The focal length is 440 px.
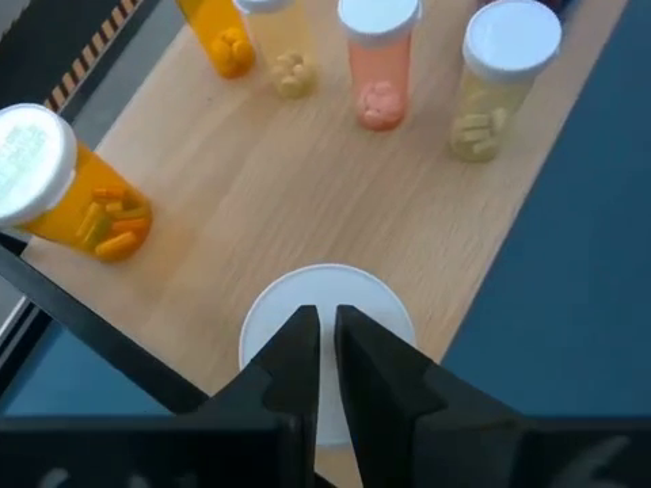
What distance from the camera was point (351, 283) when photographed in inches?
4.38

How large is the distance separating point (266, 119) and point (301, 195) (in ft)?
0.147

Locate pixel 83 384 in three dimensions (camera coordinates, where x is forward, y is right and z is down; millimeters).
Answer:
(336, -195, 113)

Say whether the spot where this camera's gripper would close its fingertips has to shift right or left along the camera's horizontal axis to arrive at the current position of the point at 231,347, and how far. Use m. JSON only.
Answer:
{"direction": "left", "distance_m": 0.041}

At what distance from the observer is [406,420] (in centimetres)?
6.1

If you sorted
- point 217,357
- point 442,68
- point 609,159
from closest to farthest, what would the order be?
point 217,357 < point 442,68 < point 609,159

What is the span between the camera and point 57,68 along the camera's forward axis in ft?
5.204

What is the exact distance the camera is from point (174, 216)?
0.203m

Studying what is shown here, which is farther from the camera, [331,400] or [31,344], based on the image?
[31,344]

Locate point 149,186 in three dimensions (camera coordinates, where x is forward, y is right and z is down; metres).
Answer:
(0.210, -0.087, -0.029)

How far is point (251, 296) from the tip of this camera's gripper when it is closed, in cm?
8.4

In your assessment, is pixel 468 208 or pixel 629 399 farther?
pixel 629 399

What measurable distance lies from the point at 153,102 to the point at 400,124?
0.419 ft

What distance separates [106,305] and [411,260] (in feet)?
0.454

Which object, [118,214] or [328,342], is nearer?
[328,342]

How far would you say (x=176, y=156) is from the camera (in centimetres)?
21.3

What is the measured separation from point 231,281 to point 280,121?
0.080m

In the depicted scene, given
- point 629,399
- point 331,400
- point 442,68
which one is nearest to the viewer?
point 331,400

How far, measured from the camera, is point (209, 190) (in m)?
0.205

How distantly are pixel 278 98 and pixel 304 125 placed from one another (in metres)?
0.021

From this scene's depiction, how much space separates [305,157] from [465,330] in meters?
0.181

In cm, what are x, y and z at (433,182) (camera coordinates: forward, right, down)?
(19.1, 4.5, -2.6)

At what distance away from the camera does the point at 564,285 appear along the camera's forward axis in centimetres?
31.1

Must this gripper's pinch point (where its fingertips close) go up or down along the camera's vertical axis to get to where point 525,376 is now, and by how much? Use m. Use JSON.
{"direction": "down", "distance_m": 0.067}

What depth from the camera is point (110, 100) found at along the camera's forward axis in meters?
1.508

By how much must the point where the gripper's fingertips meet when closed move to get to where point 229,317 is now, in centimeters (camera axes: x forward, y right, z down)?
(7.5, -4.2, 1.2)

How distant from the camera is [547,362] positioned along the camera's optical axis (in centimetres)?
29.8
